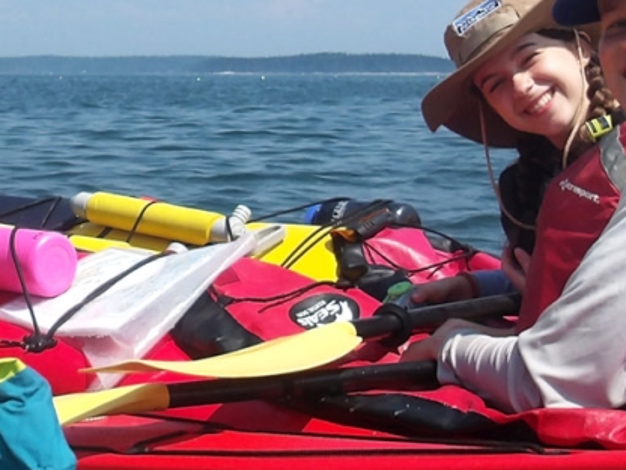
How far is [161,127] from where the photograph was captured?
1840cm

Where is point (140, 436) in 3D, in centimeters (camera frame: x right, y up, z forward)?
(-37, -44, 267)

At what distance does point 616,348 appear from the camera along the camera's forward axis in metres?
2.00

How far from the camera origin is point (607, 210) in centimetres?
213

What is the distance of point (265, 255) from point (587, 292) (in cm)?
263

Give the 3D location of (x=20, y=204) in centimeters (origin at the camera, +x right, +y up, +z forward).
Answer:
(-119, 13, 502)

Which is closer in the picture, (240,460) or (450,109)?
(240,460)

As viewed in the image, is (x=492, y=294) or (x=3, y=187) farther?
(x=3, y=187)

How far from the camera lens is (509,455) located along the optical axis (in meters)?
2.15

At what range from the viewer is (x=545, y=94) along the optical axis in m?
2.83

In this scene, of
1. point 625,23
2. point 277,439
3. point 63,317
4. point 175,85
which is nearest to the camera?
point 625,23

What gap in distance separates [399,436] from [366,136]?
1377cm

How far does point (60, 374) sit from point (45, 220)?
2.08 metres

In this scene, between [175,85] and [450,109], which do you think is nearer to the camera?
[450,109]

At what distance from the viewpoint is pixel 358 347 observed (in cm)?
294

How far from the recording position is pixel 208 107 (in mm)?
26809

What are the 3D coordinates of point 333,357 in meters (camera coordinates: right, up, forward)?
(0.04, -0.26, 2.59)

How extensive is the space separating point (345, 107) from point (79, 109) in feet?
18.8

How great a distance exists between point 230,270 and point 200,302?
386mm

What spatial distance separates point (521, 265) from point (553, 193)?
815 mm

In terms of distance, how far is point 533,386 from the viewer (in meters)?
2.18

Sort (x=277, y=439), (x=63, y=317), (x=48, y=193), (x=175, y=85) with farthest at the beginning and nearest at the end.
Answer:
(x=175, y=85)
(x=48, y=193)
(x=63, y=317)
(x=277, y=439)

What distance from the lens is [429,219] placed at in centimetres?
793
